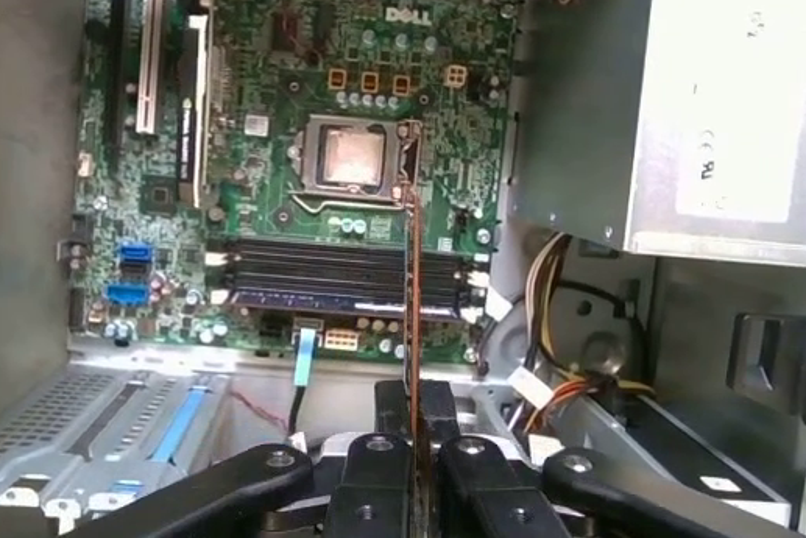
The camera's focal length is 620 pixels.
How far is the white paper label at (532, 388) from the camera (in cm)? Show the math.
Physical span ≈ 2.5 cm
Opposite edges: (514, 370), (547, 403)
Apparent span = sqrt((547 - 514)^2 + (403 - 370)^2) = 47 px
Depth = focal length * physical span / apparent span = 620 * 2.5 / 47 = 33.0 cm
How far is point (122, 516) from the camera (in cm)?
9.1
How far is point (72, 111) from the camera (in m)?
0.34
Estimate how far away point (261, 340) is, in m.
0.37
